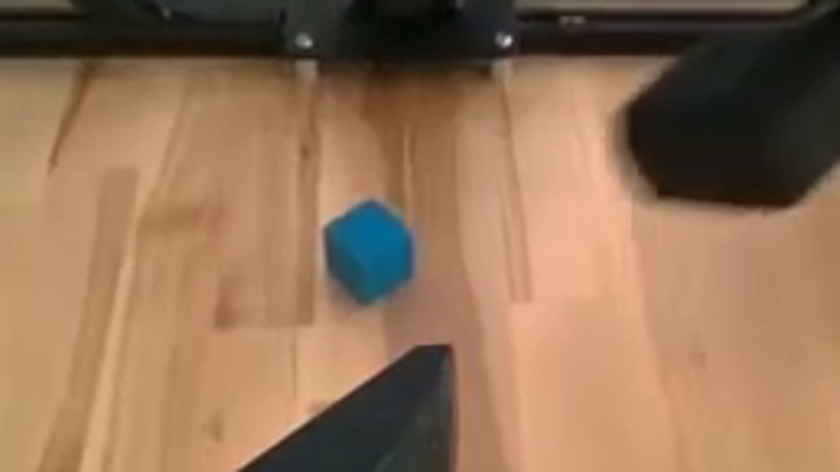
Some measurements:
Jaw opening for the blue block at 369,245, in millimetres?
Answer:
39 mm or so.
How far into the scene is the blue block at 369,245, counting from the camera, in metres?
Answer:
Looks like 0.470 m.
